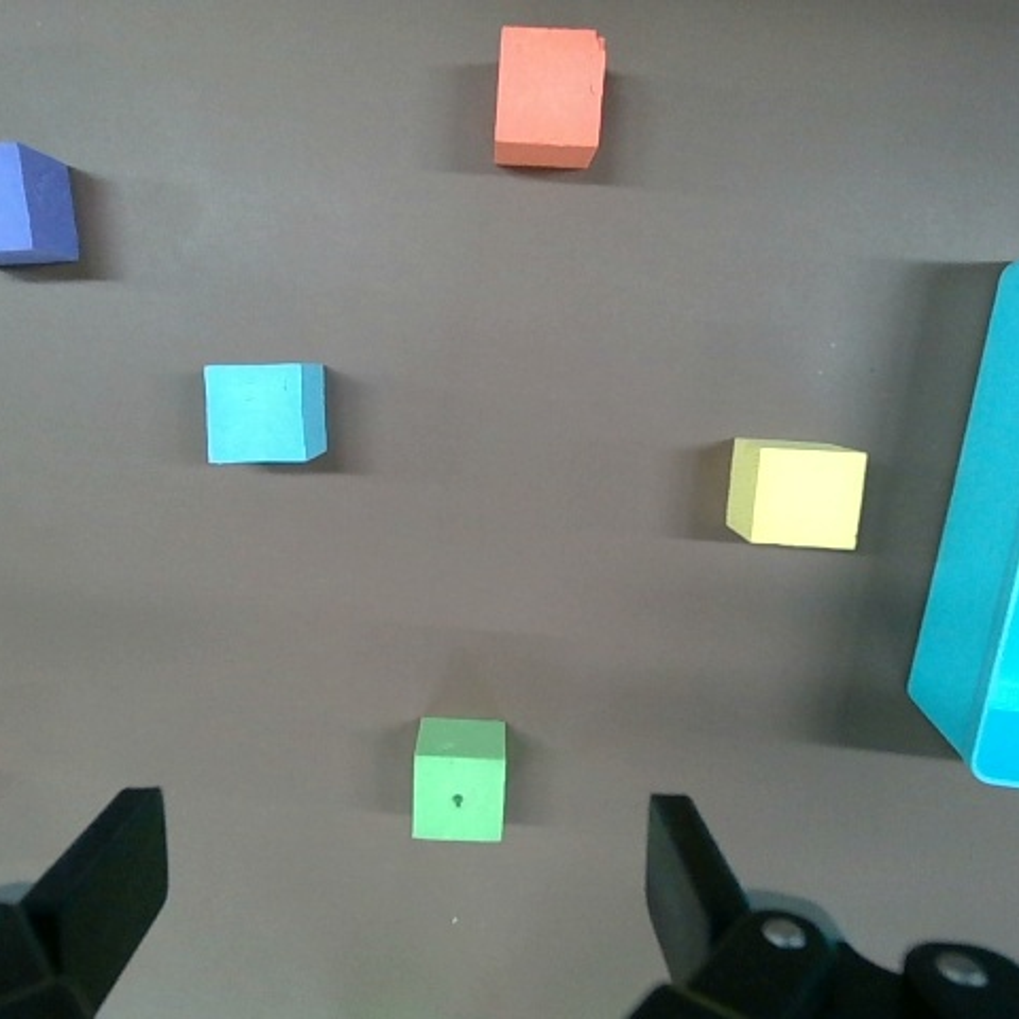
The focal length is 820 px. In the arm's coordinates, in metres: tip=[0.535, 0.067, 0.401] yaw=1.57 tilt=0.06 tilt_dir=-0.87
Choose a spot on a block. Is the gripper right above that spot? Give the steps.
Block: at (550, 83)
Going straight down, the gripper lands at: (474, 507)
Gap right in the image ≈ 0.047 m
Gap up in the image ≈ 0.251 m
Image right, in the arm's axes = (cos(yaw), sin(yaw)) = (cos(1.57), sin(1.57)) = (0.001, 1.000)
Image up, in the arm's axes = (-sin(yaw), cos(yaw)) = (-1.000, 0.001)
Move = gap right * image right + gap up * image up = 0.047 * (0.001, 1.000) + 0.251 * (-1.000, 0.001) = (-0.251, 0.047) m
Target = tip + move = (0.535, 0.067) + (-0.251, 0.047) = (0.284, 0.114) m
Length of the move = sqrt((-0.251)^2 + 0.047^2) = 0.255 m
Lined up (within 0.02 m)? 0.255 >= 0.02, so no
